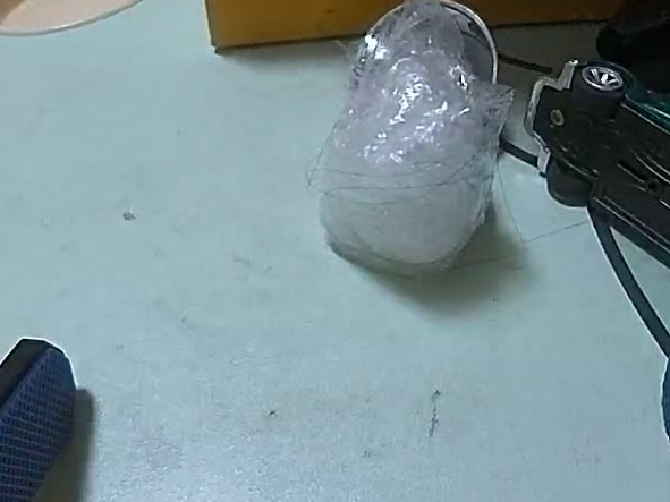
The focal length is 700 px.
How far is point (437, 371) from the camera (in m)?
0.116
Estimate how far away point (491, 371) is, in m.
0.116
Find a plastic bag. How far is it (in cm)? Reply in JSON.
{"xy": [404, 175], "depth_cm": 11.6}
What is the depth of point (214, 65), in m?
0.189
